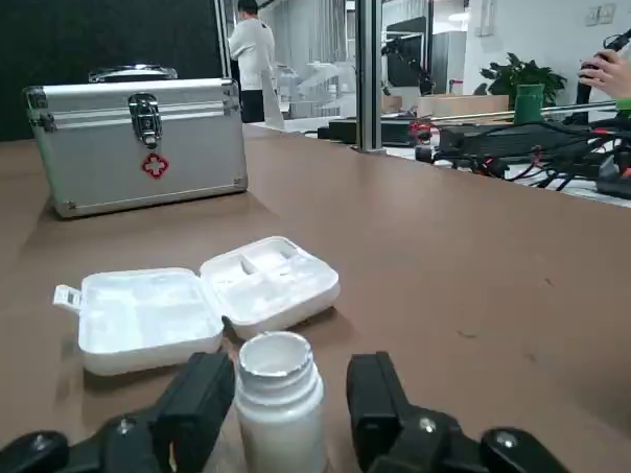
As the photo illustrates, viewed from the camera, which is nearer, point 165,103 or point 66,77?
point 165,103

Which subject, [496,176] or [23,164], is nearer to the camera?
[496,176]

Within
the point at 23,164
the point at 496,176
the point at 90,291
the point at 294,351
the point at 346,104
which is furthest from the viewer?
the point at 346,104

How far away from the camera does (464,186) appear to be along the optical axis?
0.57 meters

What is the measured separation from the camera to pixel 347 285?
30.8 cm

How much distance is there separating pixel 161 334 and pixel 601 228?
1.336 ft

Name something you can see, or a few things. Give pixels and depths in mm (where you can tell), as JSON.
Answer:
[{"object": "white medicine box", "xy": [199, 300], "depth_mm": 267}, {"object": "small white medicine bottle", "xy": [280, 402], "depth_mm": 135}, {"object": "person", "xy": [256, 60]}]

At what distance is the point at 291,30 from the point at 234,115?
17.790 feet

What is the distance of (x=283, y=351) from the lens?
6.00 inches

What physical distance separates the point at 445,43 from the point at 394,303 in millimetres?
6518

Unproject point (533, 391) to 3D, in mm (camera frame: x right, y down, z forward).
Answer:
(106, 76, 194)

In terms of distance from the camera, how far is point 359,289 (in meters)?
0.30

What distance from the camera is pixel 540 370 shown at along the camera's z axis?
208 mm

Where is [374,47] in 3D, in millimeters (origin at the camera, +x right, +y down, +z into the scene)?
(117, -373, 798)

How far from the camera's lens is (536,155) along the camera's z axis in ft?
1.96

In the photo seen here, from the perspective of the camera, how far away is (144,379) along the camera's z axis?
216mm

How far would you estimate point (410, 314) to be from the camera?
10.44 inches

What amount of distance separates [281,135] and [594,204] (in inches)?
37.08
